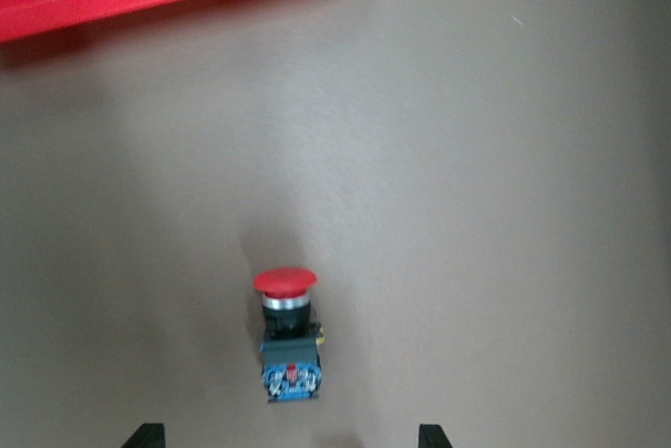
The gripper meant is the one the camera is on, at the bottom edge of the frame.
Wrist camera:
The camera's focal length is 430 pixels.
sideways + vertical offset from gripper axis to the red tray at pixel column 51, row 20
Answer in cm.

12.6cm to the left, 18.4cm up.

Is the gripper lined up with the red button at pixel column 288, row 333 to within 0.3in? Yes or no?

No.

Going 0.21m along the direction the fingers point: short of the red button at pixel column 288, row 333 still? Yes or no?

No.

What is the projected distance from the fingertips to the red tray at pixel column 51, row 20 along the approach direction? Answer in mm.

68mm.

